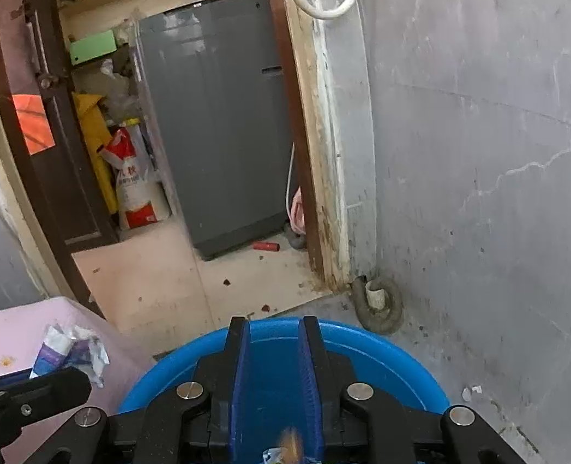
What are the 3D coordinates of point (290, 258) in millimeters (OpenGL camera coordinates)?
(17, -89, -1126)

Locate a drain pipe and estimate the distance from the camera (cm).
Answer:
[376,302], 84.9 cm

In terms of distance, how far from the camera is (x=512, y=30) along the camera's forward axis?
31.8 centimetres

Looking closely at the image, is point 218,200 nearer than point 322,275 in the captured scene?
No

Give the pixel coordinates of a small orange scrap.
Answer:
(292, 444)

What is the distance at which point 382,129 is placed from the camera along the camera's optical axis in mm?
719

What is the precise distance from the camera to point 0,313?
0.775 ft

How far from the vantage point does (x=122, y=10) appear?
138.8 centimetres

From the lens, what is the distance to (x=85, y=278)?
120.0 centimetres

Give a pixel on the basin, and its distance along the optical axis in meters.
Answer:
[403, 378], 0.254 meters

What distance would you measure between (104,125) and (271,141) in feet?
2.800

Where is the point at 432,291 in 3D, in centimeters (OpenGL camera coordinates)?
(34.1, -13.6, -71.6)

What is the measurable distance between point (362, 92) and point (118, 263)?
113.2 cm

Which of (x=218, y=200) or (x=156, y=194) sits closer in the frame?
(x=218, y=200)

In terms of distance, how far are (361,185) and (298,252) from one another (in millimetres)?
414

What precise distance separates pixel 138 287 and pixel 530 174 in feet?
3.853

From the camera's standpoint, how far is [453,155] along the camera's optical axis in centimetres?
53.7

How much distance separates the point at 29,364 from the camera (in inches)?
6.98

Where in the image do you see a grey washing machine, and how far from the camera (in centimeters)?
(217,122), 99.0 centimeters

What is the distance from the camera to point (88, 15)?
4.307 ft

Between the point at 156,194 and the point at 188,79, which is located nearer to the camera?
the point at 188,79
